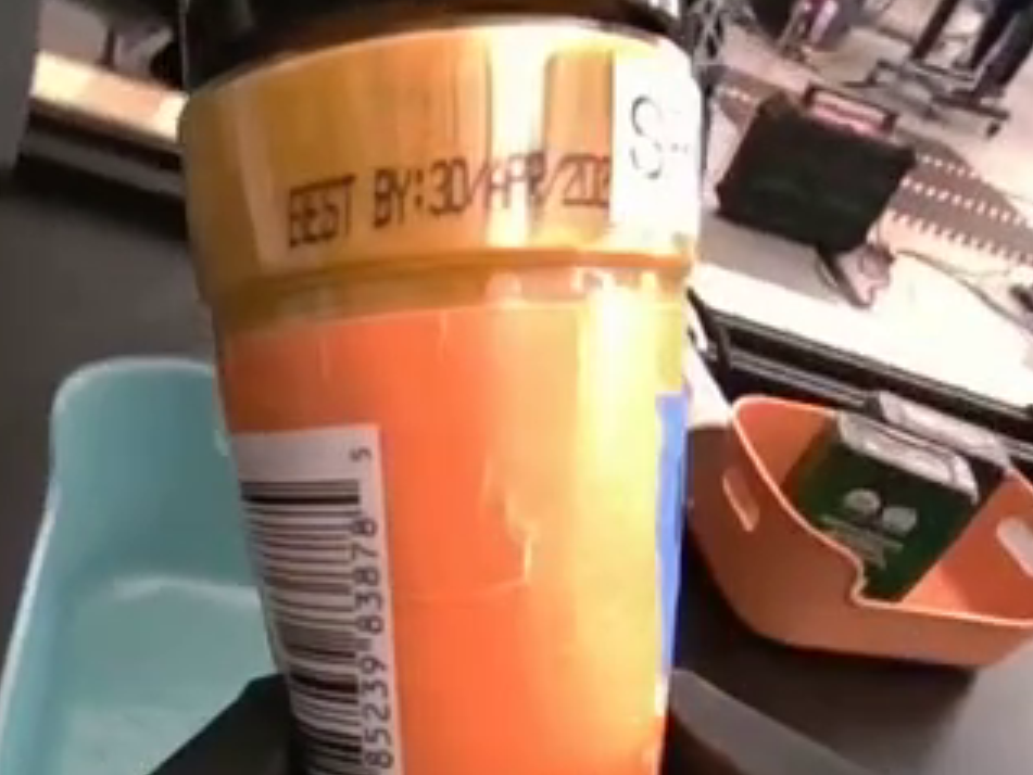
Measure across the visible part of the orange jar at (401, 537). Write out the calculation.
Real size ≈ 3.6 cm
Opposite edges: (249, 537), (679, 537)
Apparent size = 679 - 249 = 430 px
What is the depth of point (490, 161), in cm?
7.3
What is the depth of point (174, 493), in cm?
34.1
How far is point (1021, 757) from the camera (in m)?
0.421
